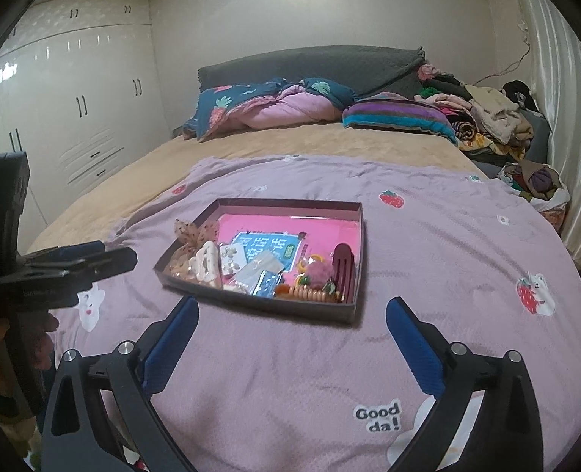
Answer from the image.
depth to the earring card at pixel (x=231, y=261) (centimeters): 35.1
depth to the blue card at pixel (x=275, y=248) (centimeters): 38.4
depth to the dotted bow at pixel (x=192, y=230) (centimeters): 37.5
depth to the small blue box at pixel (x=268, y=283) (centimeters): 28.9
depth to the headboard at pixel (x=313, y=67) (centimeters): 164.7
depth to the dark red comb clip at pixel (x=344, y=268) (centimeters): 31.2
